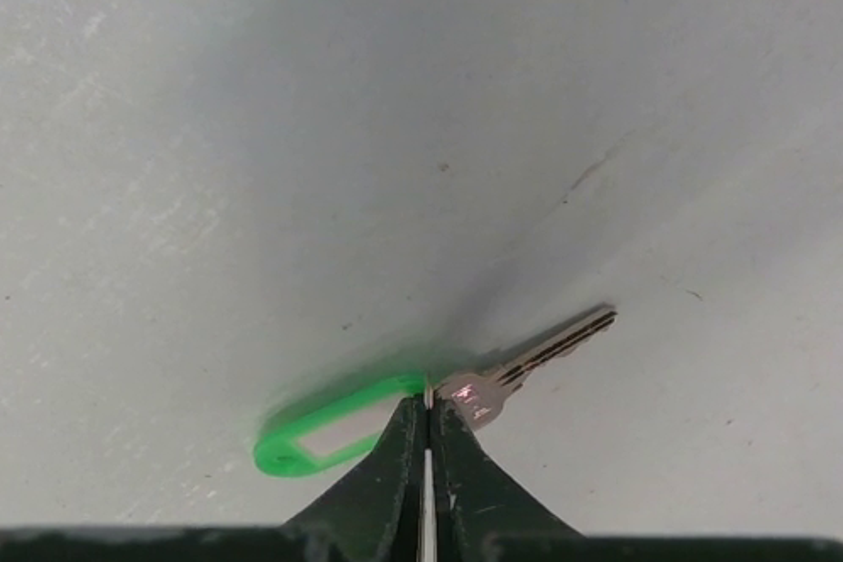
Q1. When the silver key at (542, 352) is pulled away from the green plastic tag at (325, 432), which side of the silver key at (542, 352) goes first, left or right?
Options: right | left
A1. right

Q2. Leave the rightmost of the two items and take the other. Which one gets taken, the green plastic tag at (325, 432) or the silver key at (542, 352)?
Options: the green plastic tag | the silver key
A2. the green plastic tag

